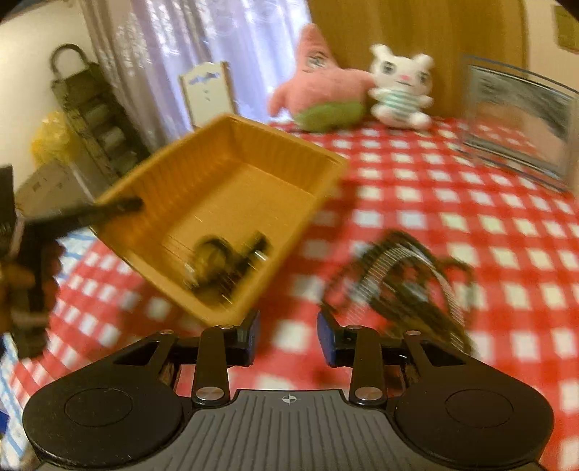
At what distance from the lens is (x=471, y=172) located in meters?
0.34

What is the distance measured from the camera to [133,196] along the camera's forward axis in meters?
0.29

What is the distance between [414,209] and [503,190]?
0.17m

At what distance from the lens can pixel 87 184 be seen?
1560 millimetres

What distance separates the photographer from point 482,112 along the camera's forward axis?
0.31 metres

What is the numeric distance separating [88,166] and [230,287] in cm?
204.4

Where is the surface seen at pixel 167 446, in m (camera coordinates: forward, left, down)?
(0.038, 0.024, 0.038)

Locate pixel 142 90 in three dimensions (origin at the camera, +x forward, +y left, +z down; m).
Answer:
(1.525, 1.089, -1.184)

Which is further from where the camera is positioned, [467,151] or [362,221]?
[467,151]

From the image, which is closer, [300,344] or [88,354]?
[300,344]

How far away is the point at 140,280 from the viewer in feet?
1.07

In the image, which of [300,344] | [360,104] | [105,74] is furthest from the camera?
[105,74]

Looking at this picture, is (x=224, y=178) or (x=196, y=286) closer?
(x=196, y=286)

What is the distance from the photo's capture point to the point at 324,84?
0.45 metres

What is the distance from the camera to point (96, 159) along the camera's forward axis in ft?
5.28

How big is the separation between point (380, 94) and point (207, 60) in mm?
1347

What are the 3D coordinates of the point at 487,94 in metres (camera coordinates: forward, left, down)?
(0.287, -0.311, -0.247)

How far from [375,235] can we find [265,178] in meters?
0.19

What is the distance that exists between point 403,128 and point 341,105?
13.5cm

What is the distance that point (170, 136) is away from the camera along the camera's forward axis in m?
1.80

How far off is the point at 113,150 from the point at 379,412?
2411mm

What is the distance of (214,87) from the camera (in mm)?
1340

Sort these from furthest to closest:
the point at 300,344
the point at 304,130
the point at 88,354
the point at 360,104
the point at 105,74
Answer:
the point at 105,74
the point at 304,130
the point at 360,104
the point at 88,354
the point at 300,344
